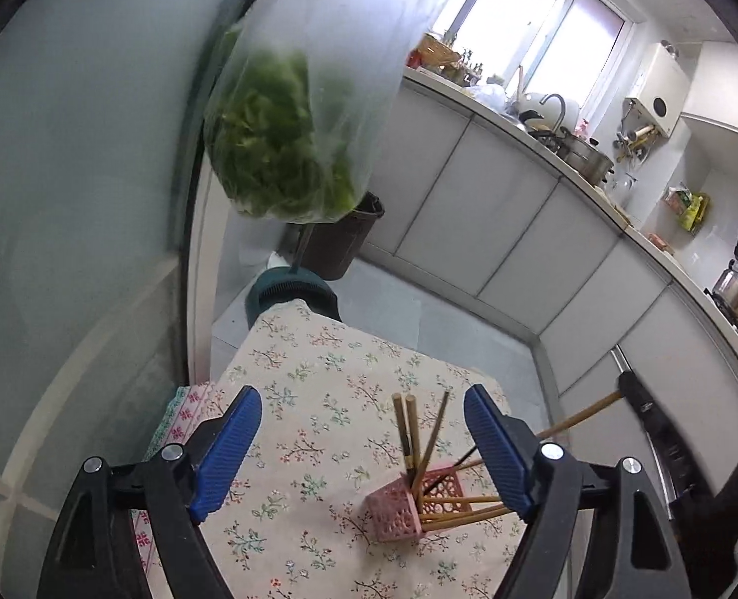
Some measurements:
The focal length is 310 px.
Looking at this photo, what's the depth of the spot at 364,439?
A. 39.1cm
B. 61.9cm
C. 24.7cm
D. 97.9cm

A

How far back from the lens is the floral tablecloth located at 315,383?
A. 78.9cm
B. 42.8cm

B

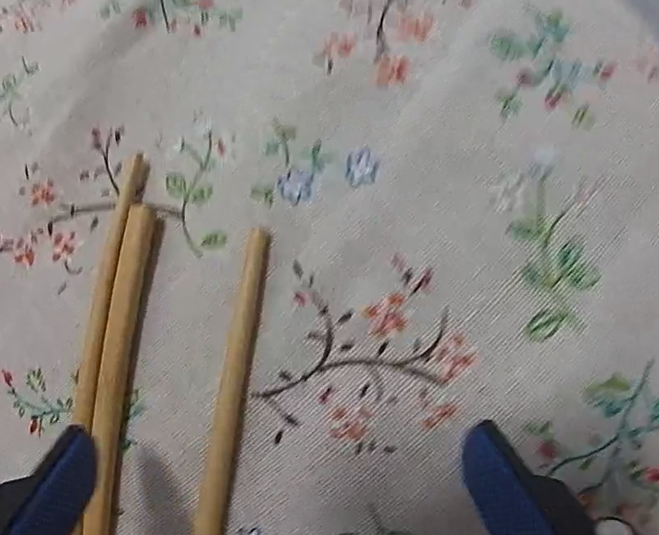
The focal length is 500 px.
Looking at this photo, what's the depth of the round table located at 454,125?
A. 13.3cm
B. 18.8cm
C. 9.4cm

A

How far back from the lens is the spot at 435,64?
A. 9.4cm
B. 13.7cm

B

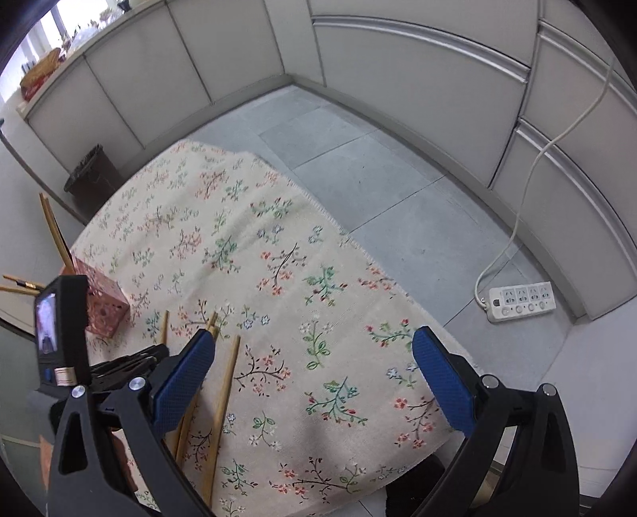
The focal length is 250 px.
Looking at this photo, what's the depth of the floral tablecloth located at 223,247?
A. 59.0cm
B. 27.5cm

B

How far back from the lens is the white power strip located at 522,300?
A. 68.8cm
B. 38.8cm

B

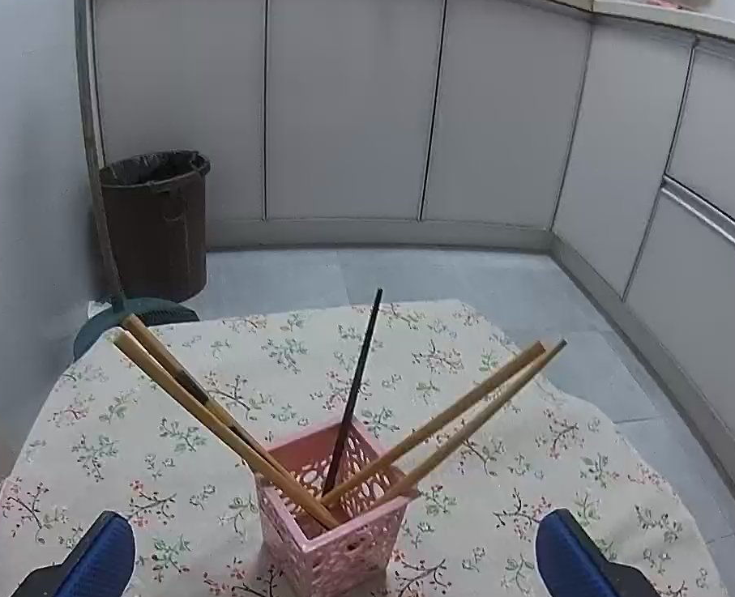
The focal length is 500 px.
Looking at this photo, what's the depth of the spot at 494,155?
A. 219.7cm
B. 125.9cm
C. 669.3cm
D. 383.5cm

B

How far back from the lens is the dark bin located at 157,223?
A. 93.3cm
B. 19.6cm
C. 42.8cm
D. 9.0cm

A

